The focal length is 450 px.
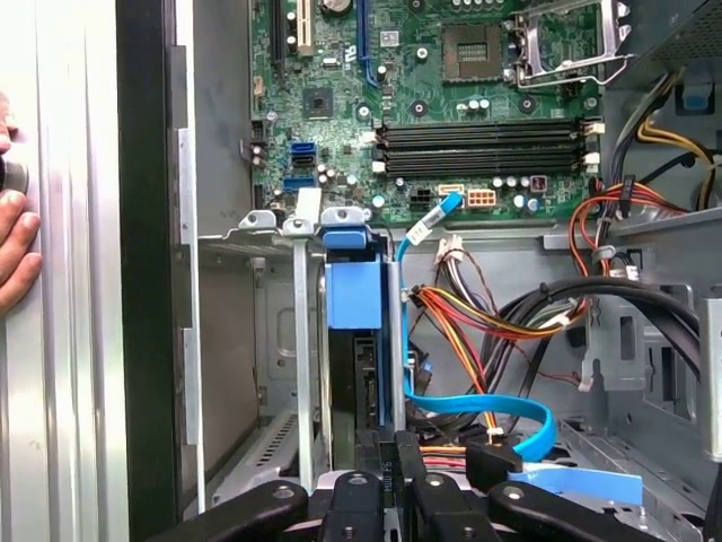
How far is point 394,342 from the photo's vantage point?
188mm

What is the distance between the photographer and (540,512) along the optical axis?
0.303ft

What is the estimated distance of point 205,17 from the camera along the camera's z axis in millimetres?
259

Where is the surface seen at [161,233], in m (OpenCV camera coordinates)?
(-0.075, -0.016, 0.167)

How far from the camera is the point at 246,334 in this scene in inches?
12.43

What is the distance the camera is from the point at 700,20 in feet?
0.781

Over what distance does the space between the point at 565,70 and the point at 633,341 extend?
18.4 centimetres

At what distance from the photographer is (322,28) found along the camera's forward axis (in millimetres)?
323

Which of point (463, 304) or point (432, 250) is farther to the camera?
point (432, 250)

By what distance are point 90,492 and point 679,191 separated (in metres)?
0.504

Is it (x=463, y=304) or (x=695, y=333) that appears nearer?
(x=695, y=333)

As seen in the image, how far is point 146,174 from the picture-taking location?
0.167 metres

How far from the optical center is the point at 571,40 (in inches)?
12.36

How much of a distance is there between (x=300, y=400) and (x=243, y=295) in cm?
14.5

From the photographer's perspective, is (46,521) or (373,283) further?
(46,521)

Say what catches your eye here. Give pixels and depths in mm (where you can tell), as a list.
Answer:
- blue data cable (451, 395)
- blue-capped slab (353, 299): 179 mm

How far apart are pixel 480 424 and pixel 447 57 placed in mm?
251

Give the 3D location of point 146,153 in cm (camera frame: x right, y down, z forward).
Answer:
(-8.1, -4.7, 16.7)
